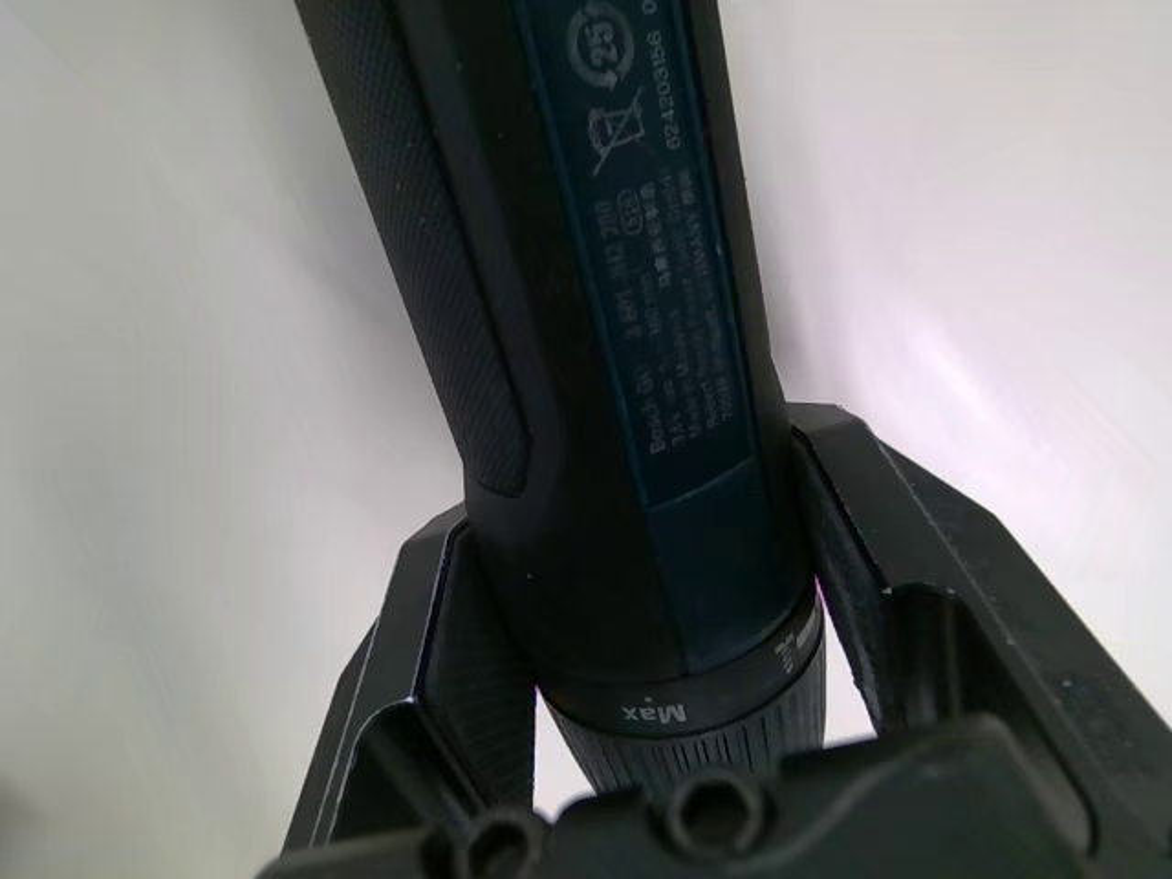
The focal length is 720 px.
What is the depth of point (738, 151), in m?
0.065
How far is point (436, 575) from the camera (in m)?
0.073
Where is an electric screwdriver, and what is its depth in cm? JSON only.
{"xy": [542, 145], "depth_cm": 5.6}
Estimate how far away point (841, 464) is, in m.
0.072
